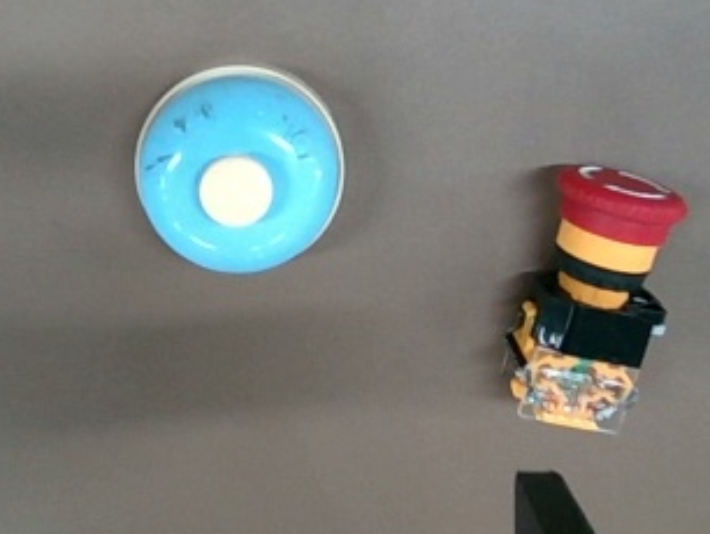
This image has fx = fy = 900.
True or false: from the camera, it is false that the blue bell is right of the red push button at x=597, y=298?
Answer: True.
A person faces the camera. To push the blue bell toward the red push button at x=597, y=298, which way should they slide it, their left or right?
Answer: Left.
